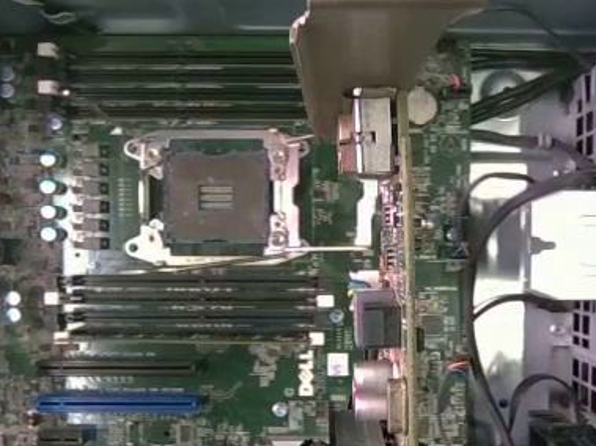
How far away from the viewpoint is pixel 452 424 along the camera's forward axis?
1.123ft

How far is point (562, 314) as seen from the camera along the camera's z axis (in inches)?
13.91

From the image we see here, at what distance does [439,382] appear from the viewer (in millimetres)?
344

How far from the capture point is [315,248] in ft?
1.133

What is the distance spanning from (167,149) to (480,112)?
180mm

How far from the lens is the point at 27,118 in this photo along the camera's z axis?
36.4 centimetres

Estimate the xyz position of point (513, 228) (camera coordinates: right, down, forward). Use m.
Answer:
(0.125, 0.003, 0.354)

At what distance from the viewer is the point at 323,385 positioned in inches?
13.66

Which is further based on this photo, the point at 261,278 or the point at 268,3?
the point at 261,278

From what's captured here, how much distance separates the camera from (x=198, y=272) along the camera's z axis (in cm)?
35.3

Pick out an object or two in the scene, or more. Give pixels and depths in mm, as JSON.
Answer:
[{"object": "thin green gpu card", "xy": [436, 244], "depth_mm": 349}]

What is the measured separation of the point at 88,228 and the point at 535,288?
23.8 centimetres

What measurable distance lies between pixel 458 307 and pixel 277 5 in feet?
0.618

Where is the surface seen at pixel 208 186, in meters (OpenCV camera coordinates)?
(-0.050, -0.020, 0.354)

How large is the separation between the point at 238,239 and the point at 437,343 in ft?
0.419

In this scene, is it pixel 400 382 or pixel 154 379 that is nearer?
pixel 400 382

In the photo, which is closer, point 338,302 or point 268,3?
point 268,3

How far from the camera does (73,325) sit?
0.350 meters
